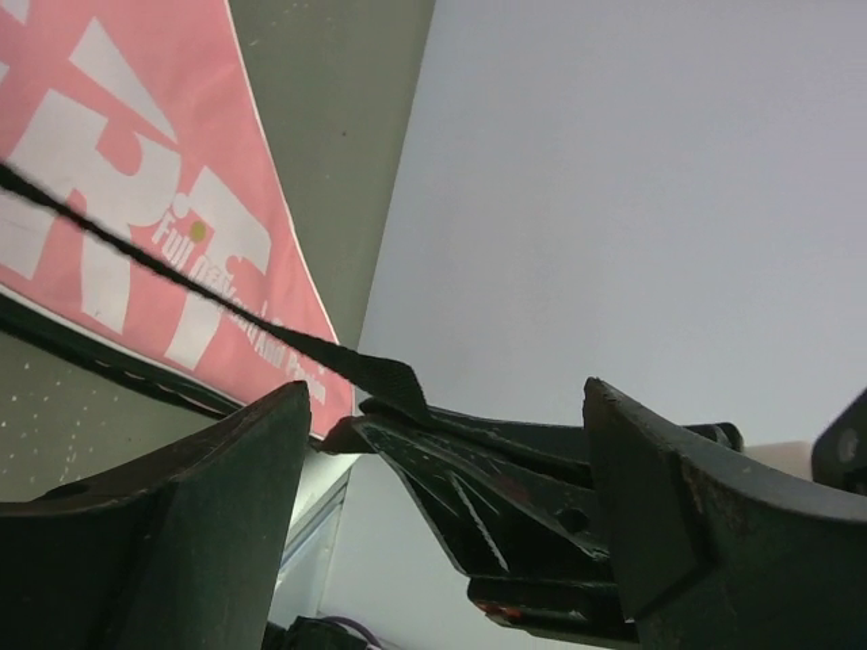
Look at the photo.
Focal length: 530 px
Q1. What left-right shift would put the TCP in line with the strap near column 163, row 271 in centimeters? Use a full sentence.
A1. Laterally, the strap near column 163, row 271 lies away from the gripper tips by 14.2 centimetres to the left.

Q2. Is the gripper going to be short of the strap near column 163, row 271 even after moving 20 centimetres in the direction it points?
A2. no

